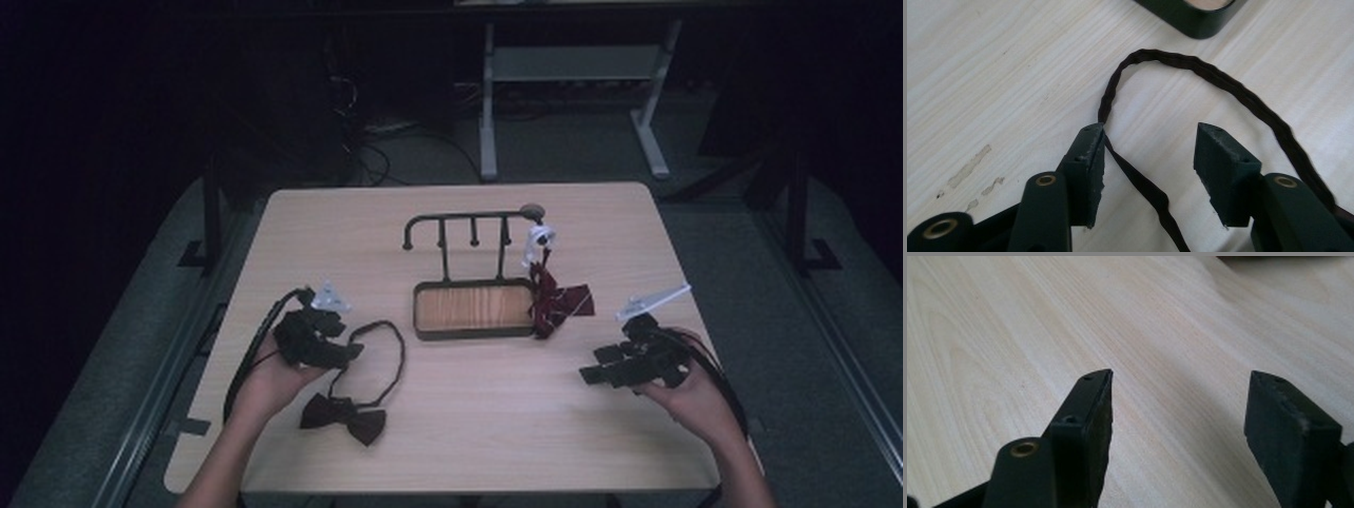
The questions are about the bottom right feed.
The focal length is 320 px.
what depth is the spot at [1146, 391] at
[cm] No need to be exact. Approximately 16 cm.
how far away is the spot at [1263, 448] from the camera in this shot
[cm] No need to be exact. Approximately 9 cm.
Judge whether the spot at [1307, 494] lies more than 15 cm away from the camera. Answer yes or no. No.
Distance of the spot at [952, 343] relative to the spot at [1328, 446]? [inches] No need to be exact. Approximately 9 in.
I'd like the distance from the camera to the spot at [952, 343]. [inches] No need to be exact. Approximately 8 in.
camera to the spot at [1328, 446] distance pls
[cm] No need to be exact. Approximately 7 cm.
